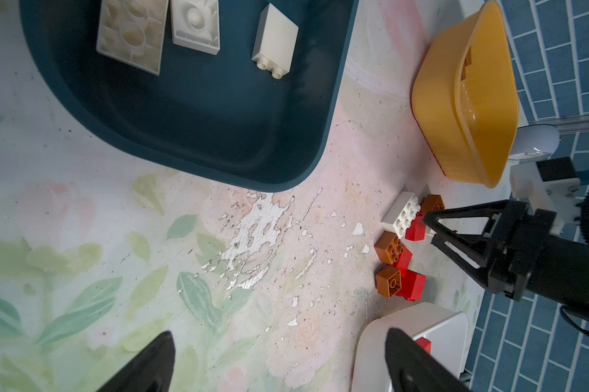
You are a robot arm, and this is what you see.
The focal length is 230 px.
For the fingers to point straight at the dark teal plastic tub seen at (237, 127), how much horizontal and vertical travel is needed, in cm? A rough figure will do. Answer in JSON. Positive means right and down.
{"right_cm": -4, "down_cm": -6}
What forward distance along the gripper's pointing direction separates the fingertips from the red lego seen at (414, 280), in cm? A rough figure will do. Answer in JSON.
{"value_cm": 20}
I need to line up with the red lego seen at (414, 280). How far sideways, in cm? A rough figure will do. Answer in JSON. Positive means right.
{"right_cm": 21}
